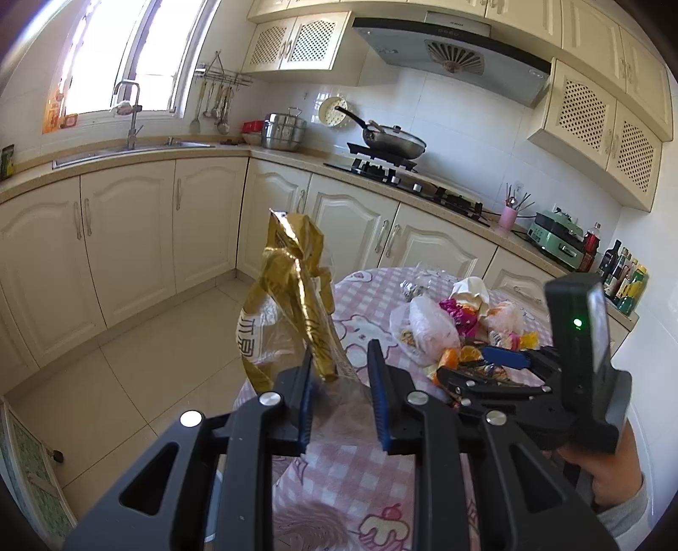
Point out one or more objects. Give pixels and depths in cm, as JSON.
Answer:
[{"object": "gold snack bag", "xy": [297, 293], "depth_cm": 11.8}]

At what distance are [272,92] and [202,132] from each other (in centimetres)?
66.3

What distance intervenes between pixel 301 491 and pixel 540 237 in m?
1.223

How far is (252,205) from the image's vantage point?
4.225 ft

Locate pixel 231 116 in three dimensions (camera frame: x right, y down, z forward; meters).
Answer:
(-0.782, -1.181, 1.452)

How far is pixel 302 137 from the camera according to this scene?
1515mm

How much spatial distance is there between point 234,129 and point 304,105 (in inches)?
20.96

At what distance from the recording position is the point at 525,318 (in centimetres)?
45.8

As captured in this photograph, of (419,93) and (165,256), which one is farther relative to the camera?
(419,93)

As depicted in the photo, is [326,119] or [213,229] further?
[326,119]

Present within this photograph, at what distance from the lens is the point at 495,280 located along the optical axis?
2.858 feet

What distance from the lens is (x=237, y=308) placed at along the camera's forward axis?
1333mm

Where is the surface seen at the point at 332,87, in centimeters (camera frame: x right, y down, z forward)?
(-6.3, -131.0, 139.5)

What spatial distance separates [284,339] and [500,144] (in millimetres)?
1552

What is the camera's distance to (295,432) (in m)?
0.067

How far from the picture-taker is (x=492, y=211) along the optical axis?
1.252 metres

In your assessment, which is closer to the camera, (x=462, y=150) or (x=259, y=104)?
(x=462, y=150)

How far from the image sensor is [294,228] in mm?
135
